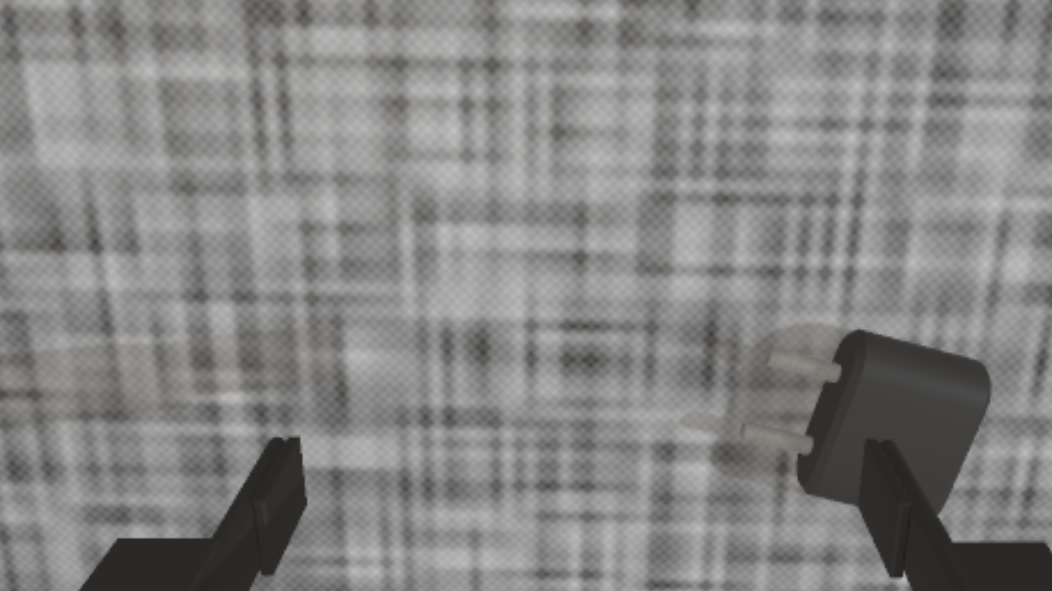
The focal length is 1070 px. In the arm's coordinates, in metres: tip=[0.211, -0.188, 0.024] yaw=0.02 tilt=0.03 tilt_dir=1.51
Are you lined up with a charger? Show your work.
Charger: at (883, 404)
Going straight down, the gripper lands at: (583, 313)
Error right in the picture ≈ 0.067 m
Error up in the picture ≈ -0.014 m
Picture right, in the arm's axes = (cos(yaw), sin(yaw)) = (cos(0.02), sin(0.02)) = (1.000, 0.020)
Picture up, in the arm's axes = (-sin(yaw), cos(yaw)) = (-0.020, 1.000)
Move = error right * picture right + error up * picture up = 0.067 * (1.000, 0.020) + (-0.014) * (-0.020, 1.000) = (0.067, -0.013) m
Goal = tip + move = (0.211, -0.188) + (0.067, -0.013) = (0.278, -0.201) m
Length of the move = sqrt(0.067^2 + (-0.013)^2) = 0.068 m
Lined up (within 0.02 m)? 0.068 >= 0.02, so no
